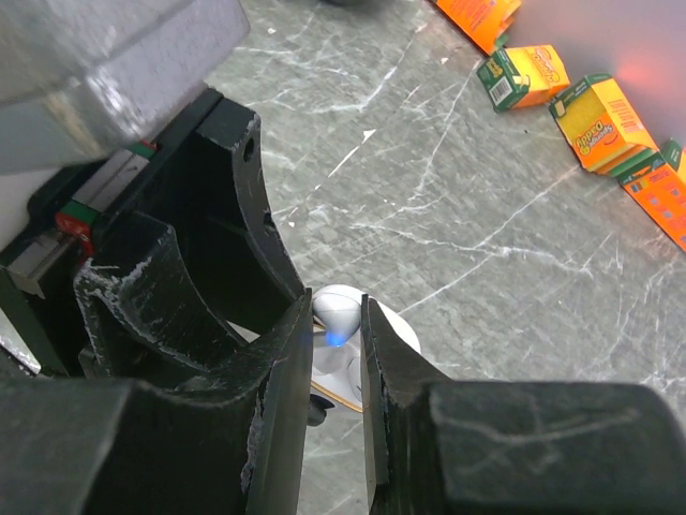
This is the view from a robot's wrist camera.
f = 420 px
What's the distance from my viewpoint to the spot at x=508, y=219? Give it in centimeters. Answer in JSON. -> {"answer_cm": 57}
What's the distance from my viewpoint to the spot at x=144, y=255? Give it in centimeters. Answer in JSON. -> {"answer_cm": 9}
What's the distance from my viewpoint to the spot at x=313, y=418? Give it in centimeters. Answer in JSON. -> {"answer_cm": 17}
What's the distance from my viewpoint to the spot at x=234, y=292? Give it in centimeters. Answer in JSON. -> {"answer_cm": 17}
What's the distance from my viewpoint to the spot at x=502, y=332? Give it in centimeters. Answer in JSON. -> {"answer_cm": 51}
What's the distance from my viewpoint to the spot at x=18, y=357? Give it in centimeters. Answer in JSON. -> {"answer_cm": 34}
